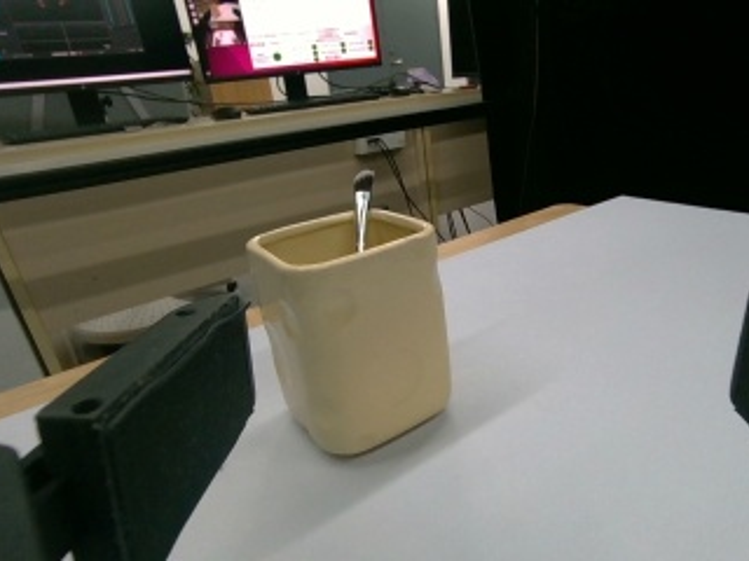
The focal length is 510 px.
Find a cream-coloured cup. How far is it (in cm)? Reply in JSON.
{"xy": [349, 305], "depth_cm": 23.0}
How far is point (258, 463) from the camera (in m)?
0.267
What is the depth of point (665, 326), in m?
0.360
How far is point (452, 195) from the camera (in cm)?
187.6
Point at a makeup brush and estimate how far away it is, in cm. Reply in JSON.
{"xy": [363, 178], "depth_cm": 30.2}
